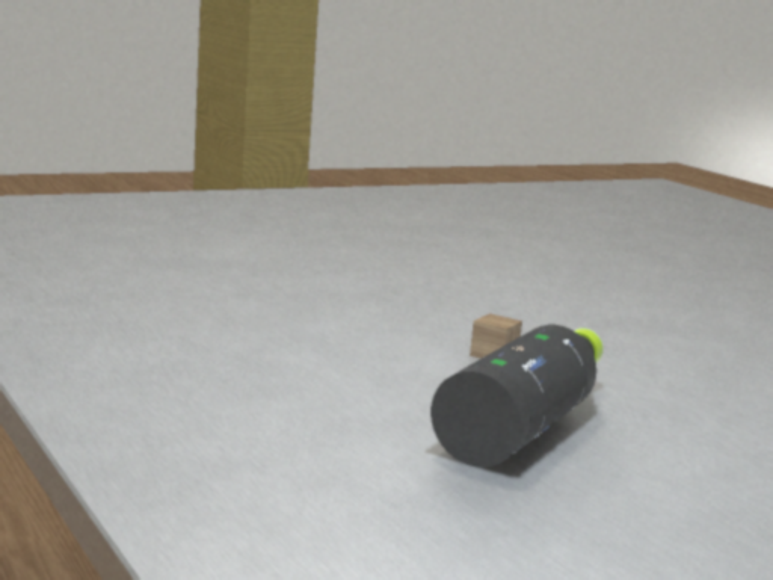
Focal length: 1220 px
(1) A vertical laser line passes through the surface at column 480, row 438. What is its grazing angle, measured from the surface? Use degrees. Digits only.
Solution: 0
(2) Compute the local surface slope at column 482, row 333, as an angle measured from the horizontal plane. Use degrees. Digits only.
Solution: 89
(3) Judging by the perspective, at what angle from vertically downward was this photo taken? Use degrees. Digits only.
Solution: 75
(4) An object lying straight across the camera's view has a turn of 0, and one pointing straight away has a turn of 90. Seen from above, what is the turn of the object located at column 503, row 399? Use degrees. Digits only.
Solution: 61
